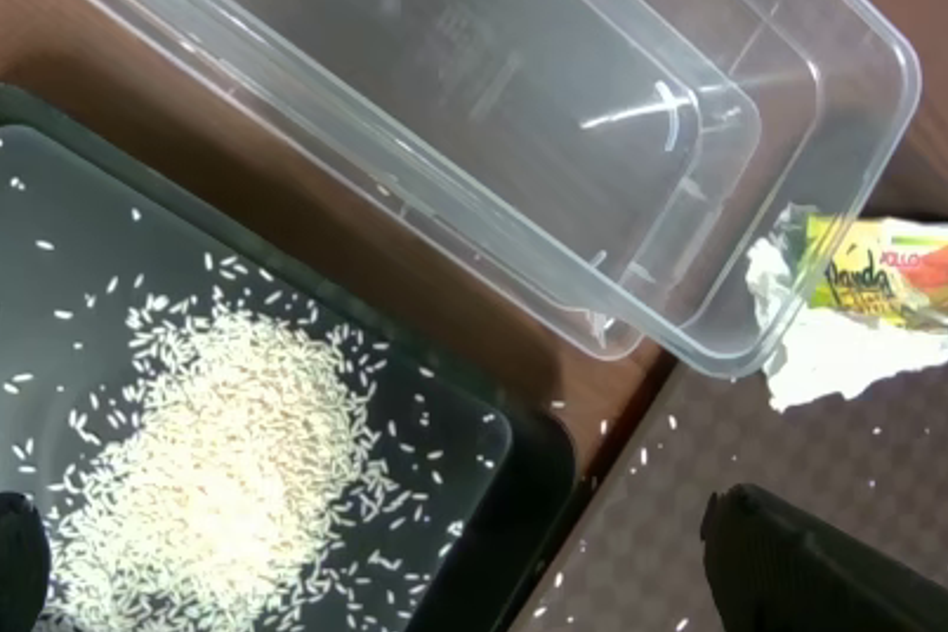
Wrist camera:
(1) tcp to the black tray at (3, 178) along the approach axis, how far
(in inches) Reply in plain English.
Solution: The axial distance from the jaws to the black tray at (3, 178) is 7.6in.
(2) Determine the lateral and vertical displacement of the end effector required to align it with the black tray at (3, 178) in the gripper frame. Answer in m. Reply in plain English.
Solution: To center the black tray at (3, 178) on the tool axis, the gripper moves 0.133m to the left and 0.024m down.
